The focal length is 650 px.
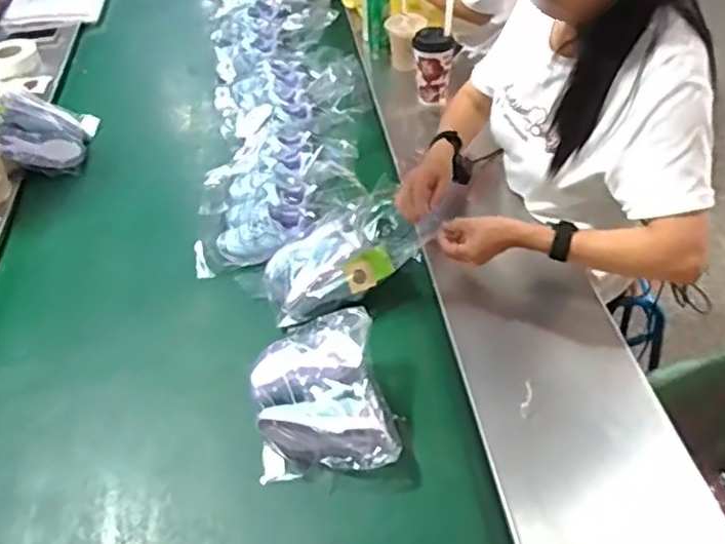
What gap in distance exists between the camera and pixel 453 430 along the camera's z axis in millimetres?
905

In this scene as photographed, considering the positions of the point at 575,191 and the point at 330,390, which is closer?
the point at 330,390

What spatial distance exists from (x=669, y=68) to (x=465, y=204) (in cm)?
45.8

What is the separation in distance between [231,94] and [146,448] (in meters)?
0.861

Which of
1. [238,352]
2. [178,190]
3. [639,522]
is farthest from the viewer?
[178,190]

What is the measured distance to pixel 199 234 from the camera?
3.987 ft

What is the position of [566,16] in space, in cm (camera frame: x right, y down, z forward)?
(28.0, -35.1, 90.7)

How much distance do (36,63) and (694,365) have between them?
1.738m

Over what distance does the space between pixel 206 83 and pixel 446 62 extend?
0.669 m

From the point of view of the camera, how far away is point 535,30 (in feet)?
3.404

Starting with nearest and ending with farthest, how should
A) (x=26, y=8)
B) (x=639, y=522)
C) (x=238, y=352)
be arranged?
(x=639, y=522) < (x=238, y=352) < (x=26, y=8)

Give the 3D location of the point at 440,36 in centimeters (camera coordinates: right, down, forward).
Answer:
(15.9, -48.3, 134.0)

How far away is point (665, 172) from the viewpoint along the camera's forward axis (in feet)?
2.965

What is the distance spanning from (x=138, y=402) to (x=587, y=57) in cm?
83.9

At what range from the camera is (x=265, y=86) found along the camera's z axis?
4.903 ft

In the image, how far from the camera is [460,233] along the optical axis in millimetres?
1043

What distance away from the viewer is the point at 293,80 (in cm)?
150.6

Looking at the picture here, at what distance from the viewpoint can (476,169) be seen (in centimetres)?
126.4

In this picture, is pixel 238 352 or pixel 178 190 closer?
pixel 238 352

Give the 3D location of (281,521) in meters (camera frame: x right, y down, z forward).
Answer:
(-0.105, 0.323, 0.834)

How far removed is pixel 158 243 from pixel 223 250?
0.531 ft

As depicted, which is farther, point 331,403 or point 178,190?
point 178,190

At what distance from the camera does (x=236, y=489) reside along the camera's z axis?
33.95 inches
